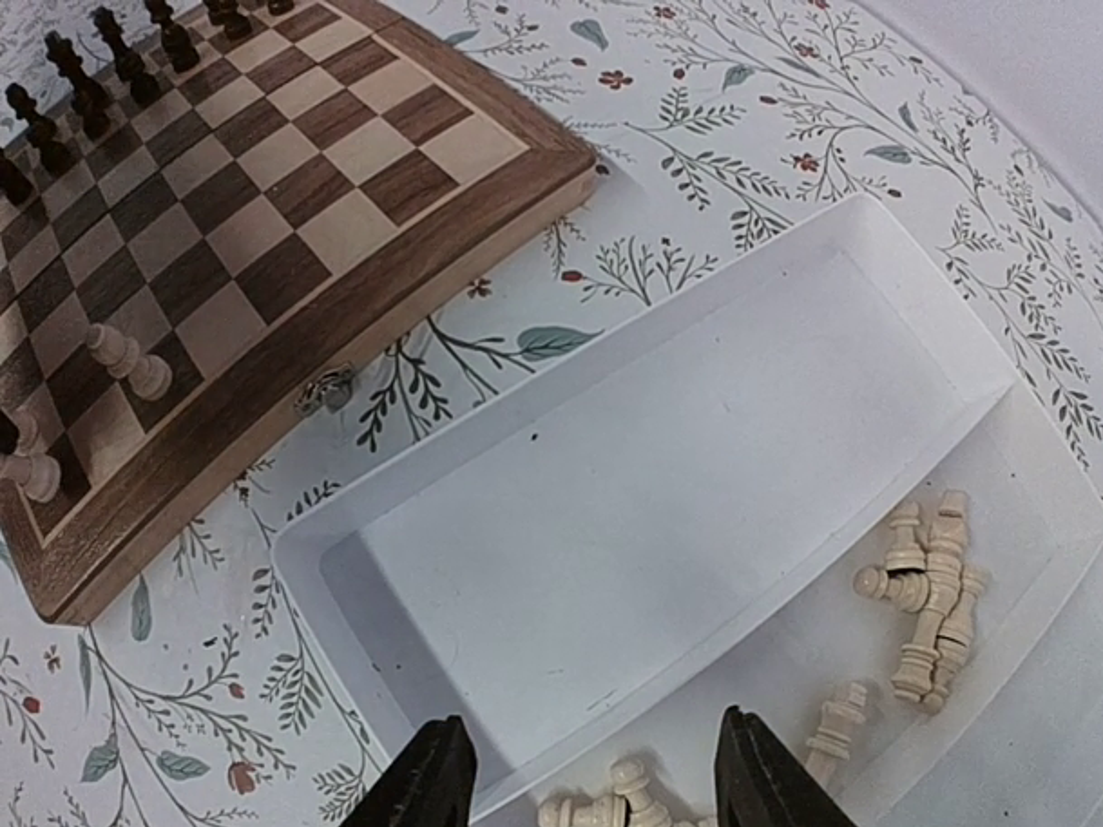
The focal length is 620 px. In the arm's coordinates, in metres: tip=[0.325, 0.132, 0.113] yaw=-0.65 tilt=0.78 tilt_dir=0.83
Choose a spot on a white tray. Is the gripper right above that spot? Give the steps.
White tray: pixel (533, 578)
Spot straight below the gripper: (563, 692)
Gap right in the picture ≈ -0.010 m
Gap up in the picture ≈ 0.039 m
Picture right, in the arm's axes = (cos(yaw), sin(yaw)) = (cos(-0.65), sin(-0.65)) = (0.796, -0.605)
Picture up, in the arm's axes = (-sin(yaw), cos(yaw)) = (0.605, 0.796)
Move = gap right * picture right + gap up * picture up = -0.010 * (0.796, -0.605) + 0.039 * (0.605, 0.796) = (0.016, 0.037) m
Goal = tip + move = (0.325, 0.132) + (0.016, 0.037) = (0.341, 0.169) m
Length of the move = sqrt(0.016^2 + 0.037^2) = 0.040 m
Lined up (within 0.02 m)? 0.040 >= 0.02, so no
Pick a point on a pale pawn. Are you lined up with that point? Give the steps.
Pale pawn: pixel (649, 818)
Spot straight below the gripper: (563, 692)
Gap right in the picture ≈ 0.026 m
Gap up in the picture ≈ -0.042 m
Picture right, in the arm's axes = (cos(yaw), sin(yaw)) = (cos(-0.65), sin(-0.65)) = (0.796, -0.605)
Picture up, in the arm's axes = (-sin(yaw), cos(yaw)) = (0.605, 0.796)
Move = gap right * picture right + gap up * picture up = 0.026 * (0.796, -0.605) + (-0.042) * (0.605, 0.796) = (-0.005, -0.049) m
Goal = tip + move = (0.325, 0.132) + (-0.005, -0.049) = (0.320, 0.083) m
Length of the move = sqrt((-0.005)^2 + (-0.049)^2) = 0.049 m
Lined up (within 0.02 m)? 0.049 >= 0.02, so no
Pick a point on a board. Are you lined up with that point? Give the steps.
Board: pixel (316, 185)
Spot straight below the gripper: (563, 692)
Gap right in the picture ≈ -0.101 m
Gap up in the picture ≈ 0.189 m
Picture right, in the arm's axes = (cos(yaw), sin(yaw)) = (cos(-0.65), sin(-0.65)) = (0.796, -0.605)
Picture up, in the arm's axes = (-sin(yaw), cos(yaw)) = (0.605, 0.796)
Move = gap right * picture right + gap up * picture up = -0.101 * (0.796, -0.605) + 0.189 * (0.605, 0.796) = (0.034, 0.212) m
Goal = tip + move = (0.325, 0.132) + (0.034, 0.212) = (0.359, 0.344) m
Length of the move = sqrt(0.034^2 + 0.212^2) = 0.215 m
Lined up (within 0.02 m)? 0.215 >= 0.02, so no
